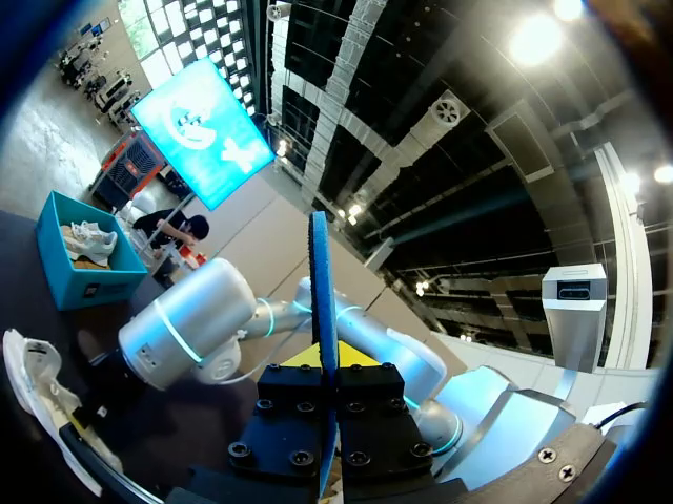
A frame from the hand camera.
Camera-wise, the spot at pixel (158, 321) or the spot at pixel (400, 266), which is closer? The spot at pixel (158, 321).
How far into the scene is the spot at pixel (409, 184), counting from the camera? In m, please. 6.25 m.
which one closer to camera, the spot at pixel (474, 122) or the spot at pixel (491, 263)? The spot at pixel (474, 122).
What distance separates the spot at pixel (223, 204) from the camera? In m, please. 2.30 m.
